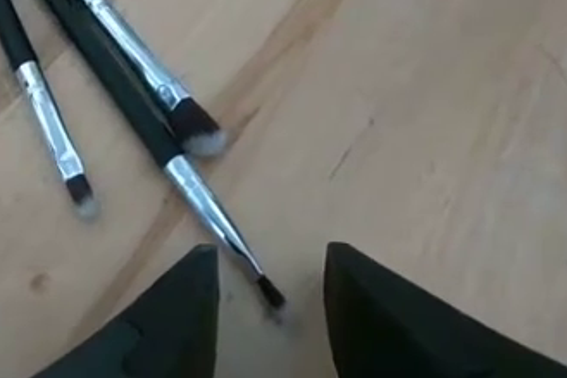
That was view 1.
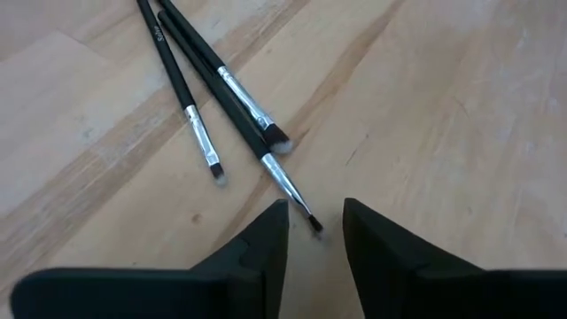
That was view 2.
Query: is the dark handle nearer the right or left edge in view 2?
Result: Left.
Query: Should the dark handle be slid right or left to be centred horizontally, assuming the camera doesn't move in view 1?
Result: Right.
